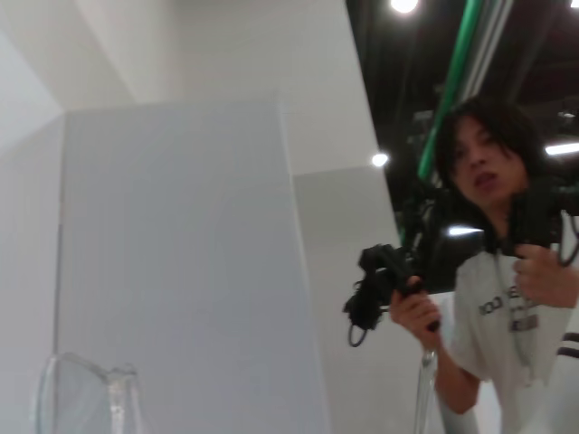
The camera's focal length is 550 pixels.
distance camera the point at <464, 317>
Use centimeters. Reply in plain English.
The depth at the point at <464, 317> is 117.4 centimeters.
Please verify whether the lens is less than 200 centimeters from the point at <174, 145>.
Yes
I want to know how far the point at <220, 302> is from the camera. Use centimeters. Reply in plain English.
The distance from the camera to the point at <220, 302> is 90.6 centimeters.
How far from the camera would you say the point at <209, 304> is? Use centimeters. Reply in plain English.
Relative to the camera, the point at <209, 304> sits at a depth of 90.5 centimeters.
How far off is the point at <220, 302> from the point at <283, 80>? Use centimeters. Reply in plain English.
The real-world distance between the point at <283, 80> and the point at <220, 302> is approximately 186.7 centimeters.
